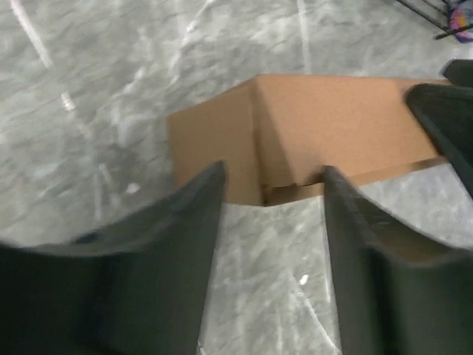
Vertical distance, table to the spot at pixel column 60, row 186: 0.0 centimeters
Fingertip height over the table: 9.6 centimeters
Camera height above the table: 21.7 centimeters
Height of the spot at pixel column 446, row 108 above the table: 12.0 centimeters
